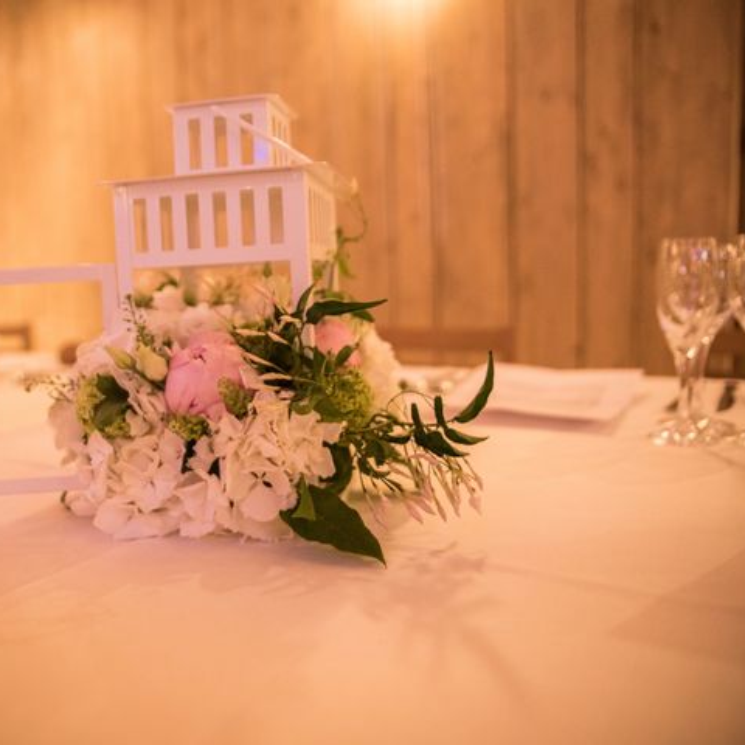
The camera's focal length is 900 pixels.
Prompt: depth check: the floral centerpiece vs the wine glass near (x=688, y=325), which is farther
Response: The more distant is the wine glass.

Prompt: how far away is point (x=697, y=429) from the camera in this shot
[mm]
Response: I'd say 897 mm.

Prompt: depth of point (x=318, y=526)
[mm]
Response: Estimated at 632 mm.

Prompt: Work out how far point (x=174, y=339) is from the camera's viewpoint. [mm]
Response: Depth: 720 mm.

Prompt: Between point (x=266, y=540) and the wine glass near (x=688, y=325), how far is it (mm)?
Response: Somewhere around 481 mm.

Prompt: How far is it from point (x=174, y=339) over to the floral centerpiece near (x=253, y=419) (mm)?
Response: That's roughly 112 mm.

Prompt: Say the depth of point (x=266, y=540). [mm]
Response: Close to 679 mm.

